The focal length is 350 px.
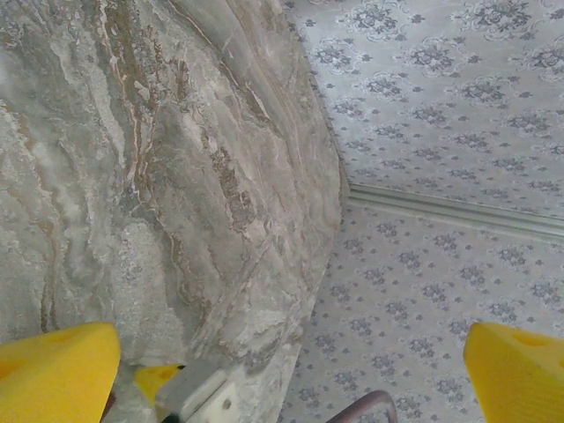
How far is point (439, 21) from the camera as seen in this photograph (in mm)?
376

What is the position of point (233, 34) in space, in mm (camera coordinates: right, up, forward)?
(-51, 171, 332)

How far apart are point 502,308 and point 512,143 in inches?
13.87

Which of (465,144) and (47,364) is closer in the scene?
(47,364)

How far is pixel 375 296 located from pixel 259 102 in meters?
0.543

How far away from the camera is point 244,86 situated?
364mm

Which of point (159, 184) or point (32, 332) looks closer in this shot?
point (32, 332)

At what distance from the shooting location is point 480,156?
0.580 metres

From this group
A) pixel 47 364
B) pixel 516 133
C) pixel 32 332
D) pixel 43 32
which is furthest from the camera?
pixel 516 133

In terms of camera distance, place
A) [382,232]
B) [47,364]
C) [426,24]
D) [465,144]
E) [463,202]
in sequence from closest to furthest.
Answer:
1. [47,364]
2. [426,24]
3. [465,144]
4. [463,202]
5. [382,232]

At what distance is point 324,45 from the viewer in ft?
1.511

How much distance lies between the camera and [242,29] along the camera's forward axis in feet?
1.121

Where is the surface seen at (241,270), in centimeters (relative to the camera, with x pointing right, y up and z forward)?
(-5.7, -7.4, 43.4)

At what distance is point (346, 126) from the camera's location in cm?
62.8

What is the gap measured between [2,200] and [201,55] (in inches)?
7.47

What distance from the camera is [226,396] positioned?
0.714ft

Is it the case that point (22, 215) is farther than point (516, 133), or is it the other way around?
point (516, 133)

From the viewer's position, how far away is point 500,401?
80 millimetres

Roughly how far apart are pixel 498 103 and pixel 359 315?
50.2cm

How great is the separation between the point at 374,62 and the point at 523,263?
0.536 meters

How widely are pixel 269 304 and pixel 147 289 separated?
10.31 inches

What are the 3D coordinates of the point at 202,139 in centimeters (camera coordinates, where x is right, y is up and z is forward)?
(-7.8, 6.7, 32.2)

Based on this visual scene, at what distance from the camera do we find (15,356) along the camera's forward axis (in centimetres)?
6.9
